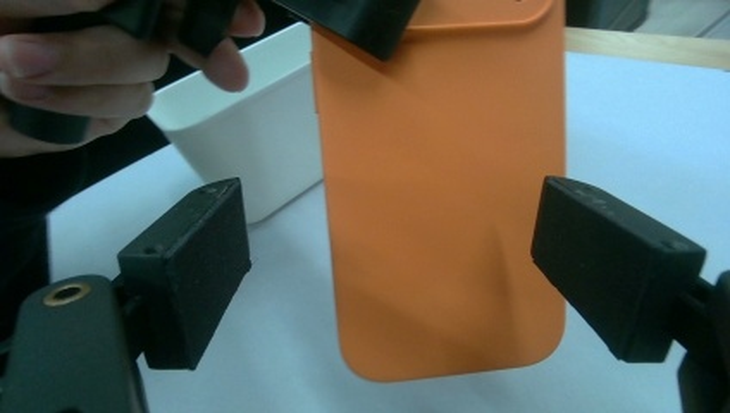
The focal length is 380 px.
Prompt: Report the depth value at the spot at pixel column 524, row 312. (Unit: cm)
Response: Its depth is about 10.9 centimeters.

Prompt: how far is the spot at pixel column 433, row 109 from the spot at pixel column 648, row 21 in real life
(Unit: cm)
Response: Somewhere around 234.6 centimeters.

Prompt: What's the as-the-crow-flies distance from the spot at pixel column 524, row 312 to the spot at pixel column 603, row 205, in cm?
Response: Looks like 3.9 centimeters.

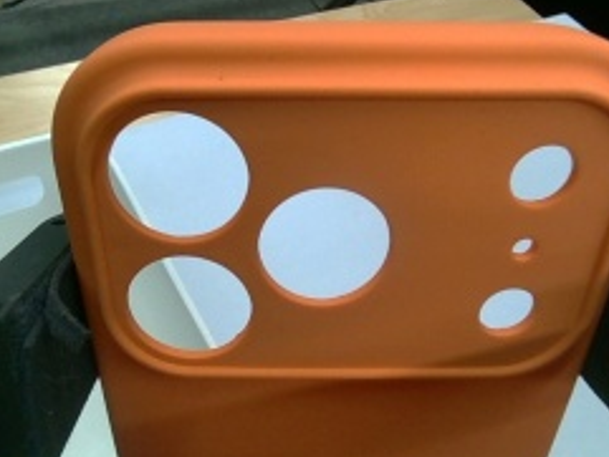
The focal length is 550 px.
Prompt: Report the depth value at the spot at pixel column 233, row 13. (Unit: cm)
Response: Its depth is about 162.2 centimeters.

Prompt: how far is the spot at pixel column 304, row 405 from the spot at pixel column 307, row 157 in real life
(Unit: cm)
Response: Somewhere around 3.7 centimeters.

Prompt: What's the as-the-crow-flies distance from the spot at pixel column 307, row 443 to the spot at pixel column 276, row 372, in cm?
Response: Looks like 1.4 centimeters.

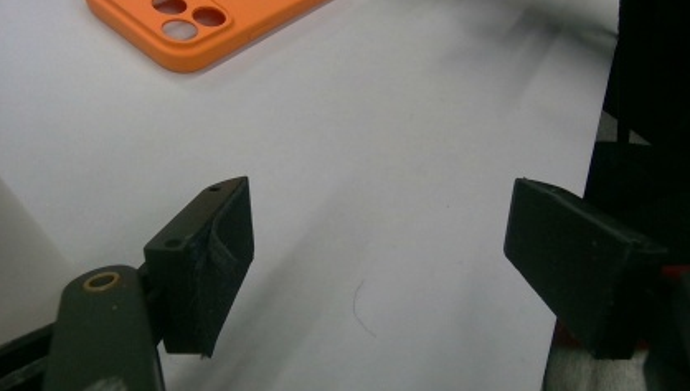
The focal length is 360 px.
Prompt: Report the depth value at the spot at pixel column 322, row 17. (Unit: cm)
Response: Its depth is about 23.9 centimeters.

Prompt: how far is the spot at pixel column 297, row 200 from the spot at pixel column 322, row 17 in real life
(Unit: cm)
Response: Somewhere around 14.4 centimeters.

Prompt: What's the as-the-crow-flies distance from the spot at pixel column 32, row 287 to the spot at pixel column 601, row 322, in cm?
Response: Looks like 16.1 centimeters.

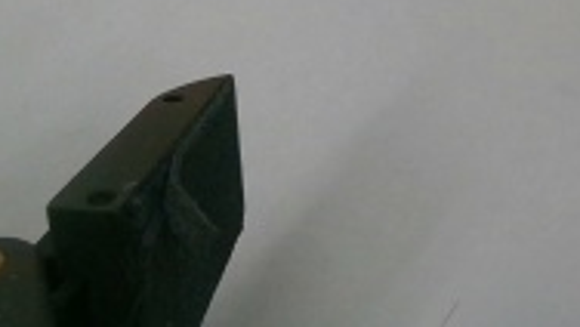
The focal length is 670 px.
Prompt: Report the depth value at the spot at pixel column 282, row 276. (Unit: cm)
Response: Its depth is about 14.5 centimeters.

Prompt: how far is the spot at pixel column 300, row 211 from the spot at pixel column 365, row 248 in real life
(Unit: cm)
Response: Somewhere around 1.7 centimeters.

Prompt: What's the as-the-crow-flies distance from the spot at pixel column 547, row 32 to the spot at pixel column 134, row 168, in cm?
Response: Looks like 14.8 centimeters.

